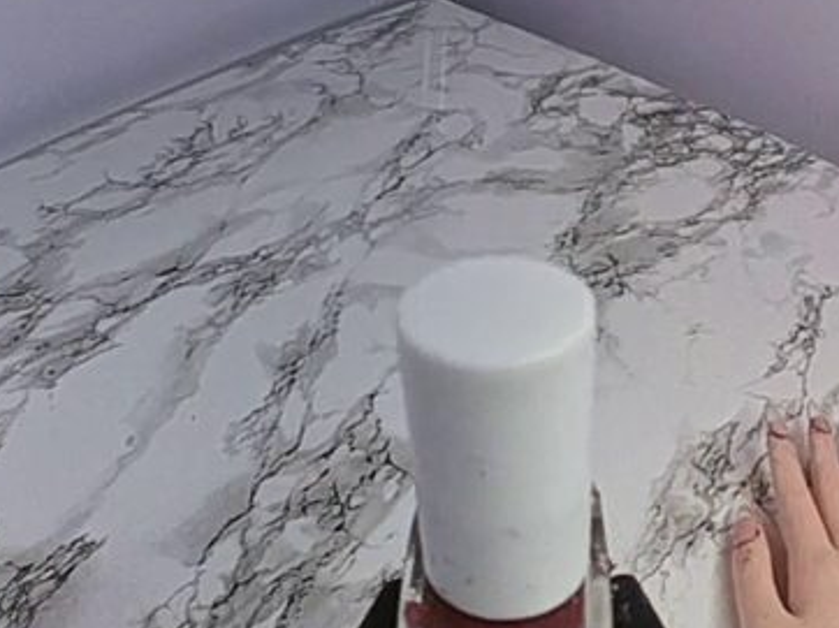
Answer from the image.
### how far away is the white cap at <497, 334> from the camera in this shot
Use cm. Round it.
6 cm

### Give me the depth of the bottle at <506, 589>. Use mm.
62 mm

